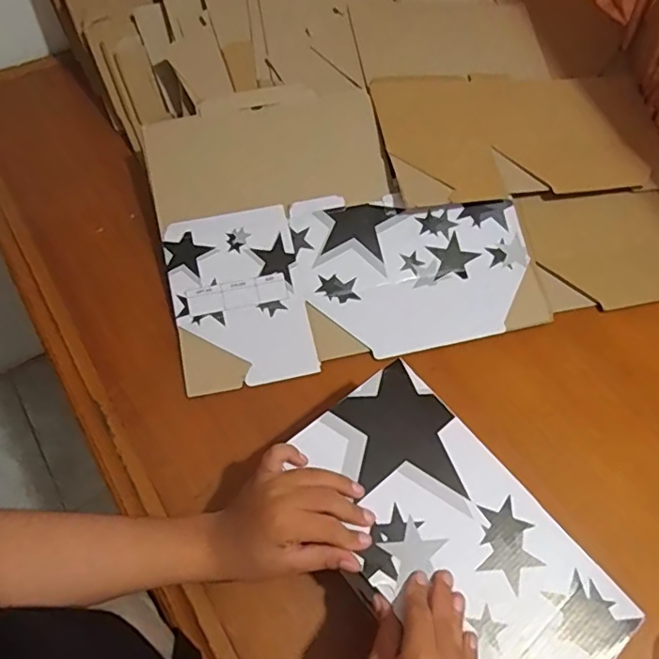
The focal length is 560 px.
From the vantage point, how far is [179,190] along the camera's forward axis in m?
0.656

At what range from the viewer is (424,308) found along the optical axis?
641 millimetres

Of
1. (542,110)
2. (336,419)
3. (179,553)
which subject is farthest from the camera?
(542,110)

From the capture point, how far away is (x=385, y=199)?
0.664 meters

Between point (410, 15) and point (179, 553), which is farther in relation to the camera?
point (410, 15)

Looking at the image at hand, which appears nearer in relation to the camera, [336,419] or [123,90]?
[336,419]

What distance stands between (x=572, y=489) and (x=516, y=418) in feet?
0.288

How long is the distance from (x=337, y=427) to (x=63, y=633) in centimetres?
24.5

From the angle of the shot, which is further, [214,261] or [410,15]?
[410,15]

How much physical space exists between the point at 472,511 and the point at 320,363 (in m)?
0.234

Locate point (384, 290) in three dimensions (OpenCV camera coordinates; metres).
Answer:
(0.064, -0.046, 0.643)

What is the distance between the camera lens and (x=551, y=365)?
62.5cm

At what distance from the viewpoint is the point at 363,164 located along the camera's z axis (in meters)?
0.668

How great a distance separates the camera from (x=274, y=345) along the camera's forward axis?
0.615 m

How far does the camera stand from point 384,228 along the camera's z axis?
0.657 metres

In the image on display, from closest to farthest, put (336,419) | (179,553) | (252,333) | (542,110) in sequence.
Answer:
(179,553) → (336,419) → (252,333) → (542,110)

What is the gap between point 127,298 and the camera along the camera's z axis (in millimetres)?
655

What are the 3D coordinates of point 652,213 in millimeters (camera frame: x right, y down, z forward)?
(432, -154, 722)

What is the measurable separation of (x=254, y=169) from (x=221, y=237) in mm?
96

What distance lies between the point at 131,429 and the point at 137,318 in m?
0.131

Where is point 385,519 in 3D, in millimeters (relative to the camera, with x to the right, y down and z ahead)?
(45, 152, 446)

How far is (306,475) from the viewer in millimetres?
441

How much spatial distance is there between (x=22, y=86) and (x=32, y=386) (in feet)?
2.621
